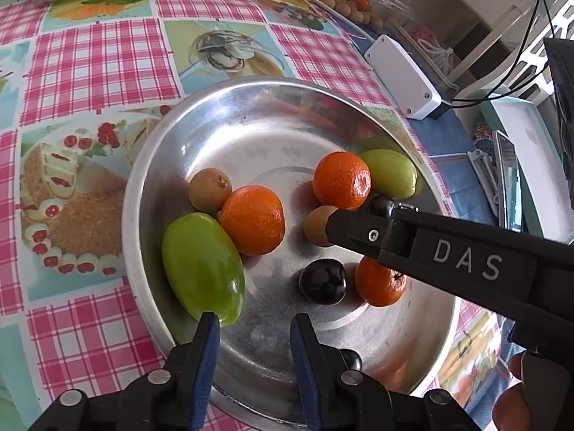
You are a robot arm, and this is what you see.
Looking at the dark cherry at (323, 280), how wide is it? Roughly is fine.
About 27 mm.
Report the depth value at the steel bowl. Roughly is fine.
About 204 mm.
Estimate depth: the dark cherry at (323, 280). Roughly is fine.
About 161 mm.
